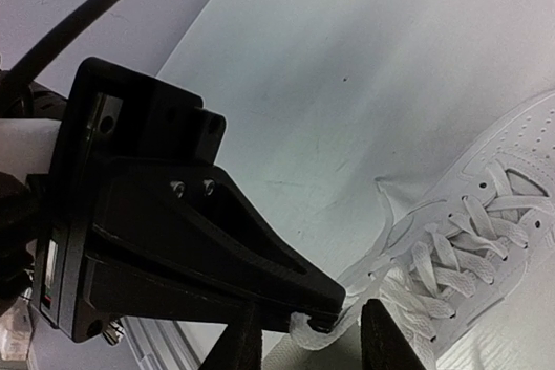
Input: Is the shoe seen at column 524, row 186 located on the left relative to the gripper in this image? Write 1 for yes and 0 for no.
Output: 0
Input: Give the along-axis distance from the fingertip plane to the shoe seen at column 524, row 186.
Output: 3 in
